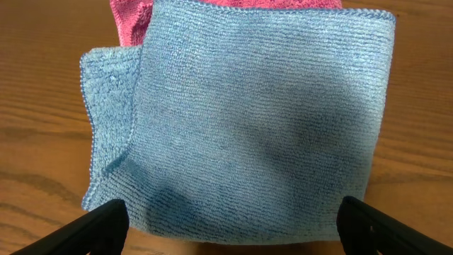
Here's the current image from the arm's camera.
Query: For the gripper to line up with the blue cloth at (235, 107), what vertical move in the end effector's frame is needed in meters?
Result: 0.028 meters up
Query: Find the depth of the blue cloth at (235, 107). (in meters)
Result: 0.124 meters
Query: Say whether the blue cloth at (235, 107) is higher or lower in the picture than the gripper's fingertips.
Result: higher
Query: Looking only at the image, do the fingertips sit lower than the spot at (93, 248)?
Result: no
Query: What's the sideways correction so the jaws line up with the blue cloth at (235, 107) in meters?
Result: 0.005 meters to the right
